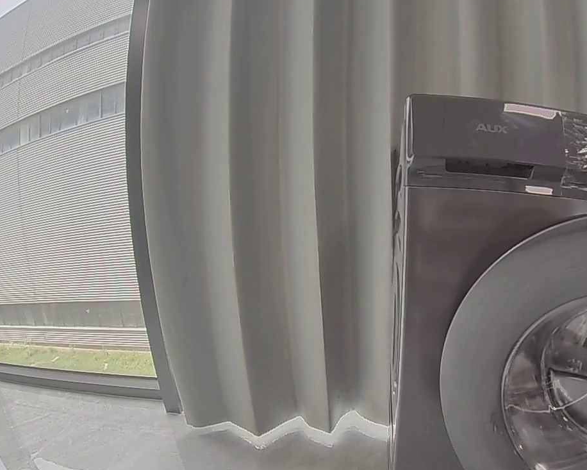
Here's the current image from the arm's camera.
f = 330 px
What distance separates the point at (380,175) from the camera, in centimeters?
Around 81.5cm
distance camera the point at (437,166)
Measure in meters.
Around 0.411m
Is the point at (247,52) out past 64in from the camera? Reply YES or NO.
NO
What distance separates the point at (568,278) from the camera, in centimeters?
Around 35.3cm
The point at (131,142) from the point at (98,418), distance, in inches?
Around 38.7in
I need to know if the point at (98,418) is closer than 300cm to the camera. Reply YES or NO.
YES
